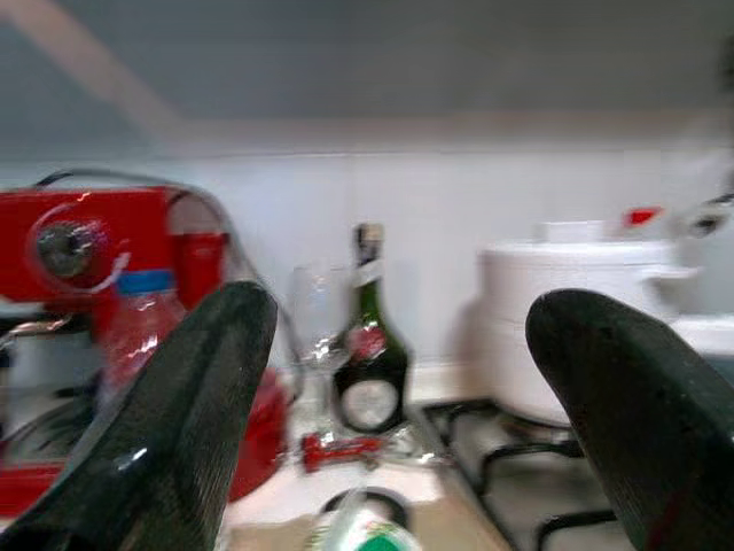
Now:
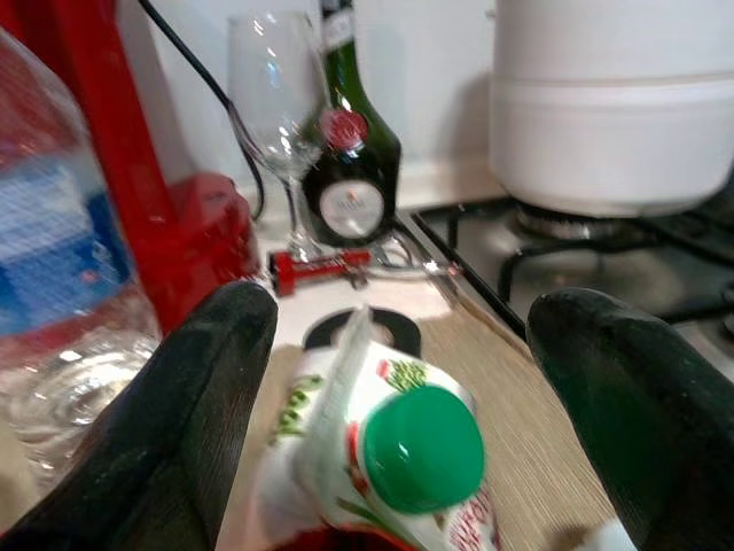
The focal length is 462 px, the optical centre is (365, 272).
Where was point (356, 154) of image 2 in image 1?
[376, 360]
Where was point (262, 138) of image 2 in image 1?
[309, 345]
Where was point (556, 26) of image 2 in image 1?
[518, 286]
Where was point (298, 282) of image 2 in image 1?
[323, 461]
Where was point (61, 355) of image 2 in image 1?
hidden
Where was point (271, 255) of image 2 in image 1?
[303, 435]
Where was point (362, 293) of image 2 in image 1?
[374, 474]
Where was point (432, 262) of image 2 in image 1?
[432, 452]
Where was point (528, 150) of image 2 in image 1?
[507, 366]
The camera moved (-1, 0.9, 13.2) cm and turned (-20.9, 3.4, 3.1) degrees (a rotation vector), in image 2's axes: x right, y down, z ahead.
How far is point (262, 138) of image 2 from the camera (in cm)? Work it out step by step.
Same point in image 1: (309, 345)
Lens distortion: small
With the camera's turn undone = (309, 345) rotated by (20.9, -3.4, -3.1) degrees = (280, 178)
Shift in y = 178 − 138 = 40 px
Pixels from centre = 178 − 272 = -94 px
Depth = (focal length × move down − pixels from centre × move ahead) ÷ shift = (462 × 0.9 − (-94) × 13.2) ÷ 40 = (415.8 − (-1240.8)) ÷ 40 = 1656.6 ÷ 40 = 41.4 cm
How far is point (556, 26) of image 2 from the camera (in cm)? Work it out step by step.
Same point in image 1: (518, 286)
Lens distortion: small
With the camera's turn undone = (518, 286) rotated by (20.9, -3.4, -3.1) degrees = (492, 105)
Shift in y = 105 − 26 = 79 px
Pixels from centre = 105 − 272 = -167 px
Depth = (focal length × move down − pixels from centre × move ahead) ÷ shift = (462 × 0.9 − (-167) × 13.2) ÷ 79 = (415.8 − (-2204.4)) ÷ 79 = 2620.2 ÷ 79 = 33.2 cm
